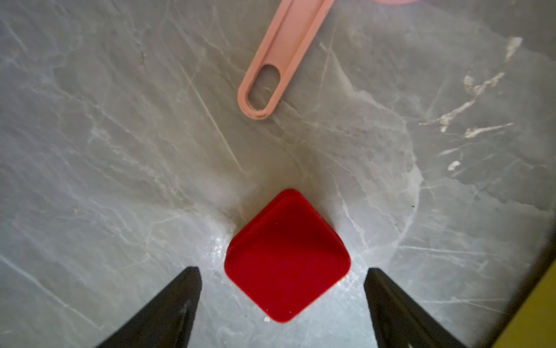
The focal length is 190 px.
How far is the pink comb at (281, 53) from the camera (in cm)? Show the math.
Real span ≈ 2.3 cm
Endpoints: (261, 42), (299, 63)
Span in pixels = √((299 − 261)² + (63 − 42)²) = 43 px
Depth = focal length × real span / span in pixels = 190 × 2.3 / 43 = 10.2 cm
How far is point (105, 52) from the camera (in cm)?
10.3
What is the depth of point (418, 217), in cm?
12.9
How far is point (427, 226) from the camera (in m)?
0.131
